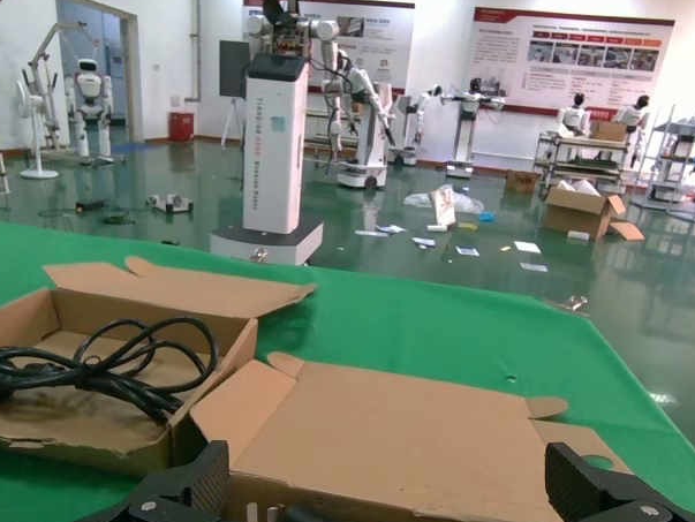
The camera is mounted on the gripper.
<question>Which is the more faraway one, the surface at x=357, y=348 or the surface at x=493, y=460?</question>
<answer>The surface at x=357, y=348</answer>
<question>closest to cam between the surface at x=415, y=151 and the surface at x=340, y=385?</question>
<answer>The surface at x=340, y=385</answer>
<question>depth of the surface at x=166, y=42
Measure in centimeters. No need to be exact. Say it as you would aloud.</question>
<answer>Six hundred forty-two centimetres</answer>
<question>Work out how far the surface at x=357, y=348 is from the surface at x=664, y=346. Measure in centimeters. No need to be exact. Say it as you would aloud.</question>
<answer>Two hundred fifty-four centimetres</answer>
<question>The surface at x=664, y=346 or the surface at x=535, y=164, farther from camera?</question>
<answer>The surface at x=535, y=164</answer>
